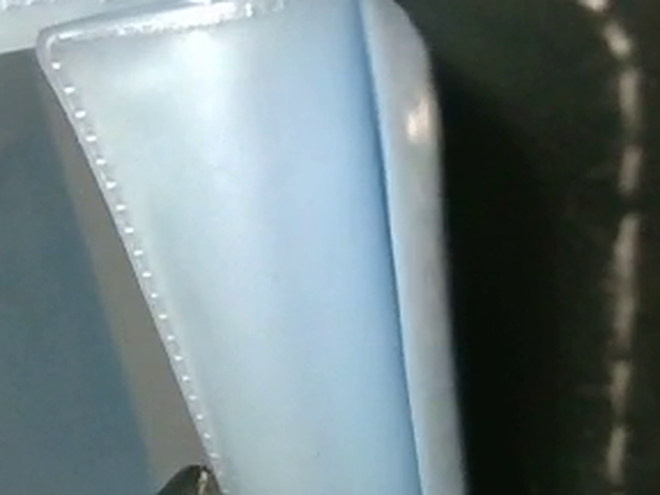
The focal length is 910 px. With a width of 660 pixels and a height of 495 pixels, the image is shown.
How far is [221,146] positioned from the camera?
0.072 m

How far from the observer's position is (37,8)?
0.279 feet

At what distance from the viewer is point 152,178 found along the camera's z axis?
0.076 meters

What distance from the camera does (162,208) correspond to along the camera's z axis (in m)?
0.076

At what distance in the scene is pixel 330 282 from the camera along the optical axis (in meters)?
0.076

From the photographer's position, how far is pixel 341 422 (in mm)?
79

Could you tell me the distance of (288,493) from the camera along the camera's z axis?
82 mm

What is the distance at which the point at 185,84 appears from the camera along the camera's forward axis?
0.233 ft

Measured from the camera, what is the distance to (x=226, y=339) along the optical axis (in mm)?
79
